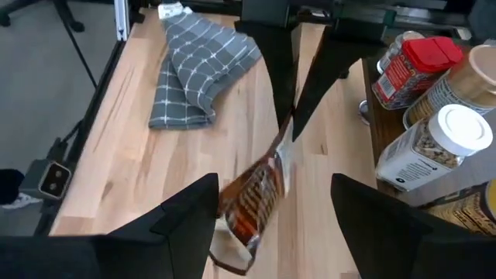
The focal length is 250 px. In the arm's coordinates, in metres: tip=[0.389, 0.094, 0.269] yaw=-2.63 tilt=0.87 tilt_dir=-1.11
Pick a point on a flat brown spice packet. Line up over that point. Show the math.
Flat brown spice packet: at (252, 197)
Where the gripper would land: (274, 188)
Offset right in the image ~ -0.011 m
Offset up in the image ~ -0.007 m
Image right, in the arm's axes = (cos(yaw), sin(yaw)) = (cos(-2.63), sin(-2.63)) = (-0.872, -0.490)
Image up, in the arm's axes = (-sin(yaw), cos(yaw)) = (0.490, -0.872)
Move = offset right * image right + offset up * image up = -0.011 * (-0.872, -0.490) + (-0.007) * (0.490, -0.872) = (0.006, 0.011) m
Goal = tip + move = (0.389, 0.094) + (0.006, 0.011) = (0.395, 0.105) m
Distance to move = sqrt(0.006**2 + 0.011**2) = 0.013 m
Already lined up (within 0.02 m)? 0.013 < 0.02, so yes
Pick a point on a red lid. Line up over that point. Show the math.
Red lid: at (422, 57)
Where the gripper would land: (274, 188)
Offset right in the image ~ 0.186 m
Offset up in the image ~ 0.181 m
Image right, in the arm's axes = (cos(yaw), sin(yaw)) = (cos(-2.63), sin(-2.63)) = (-0.872, -0.490)
Image up, in the arm's axes = (-sin(yaw), cos(yaw)) = (0.490, -0.872)
Move = offset right * image right + offset up * image up = 0.186 * (-0.872, -0.490) + 0.181 * (0.490, -0.872) = (-0.074, -0.249) m
Goal = tip + move = (0.389, 0.094) + (-0.074, -0.249) = (0.315, -0.155) m
Distance to move = sqrt((-0.074)**2 + (-0.249)**2) = 0.260 m
Already lined up (within 0.02 m)? 0.260 >= 0.02, so no
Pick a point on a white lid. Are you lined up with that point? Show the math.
White lid: at (457, 128)
Where the gripper would land: (274, 188)
Offset right in the image ~ 0.166 m
Offset up in the image ~ 0.074 m
Image right, in the arm's axes = (cos(yaw), sin(yaw)) = (cos(-2.63), sin(-2.63)) = (-0.872, -0.490)
Image up, in the arm's axes = (-sin(yaw), cos(yaw)) = (0.490, -0.872)
Move = offset right * image right + offset up * image up = 0.166 * (-0.872, -0.490) + 0.074 * (0.490, -0.872) = (-0.108, -0.146) m
Goal = tip + move = (0.389, 0.094) + (-0.108, -0.146) = (0.281, -0.052) m
Distance to move = sqrt((-0.108)**2 + (-0.146)**2) = 0.182 m
Lined up (within 0.02 m)? 0.182 >= 0.02, so no
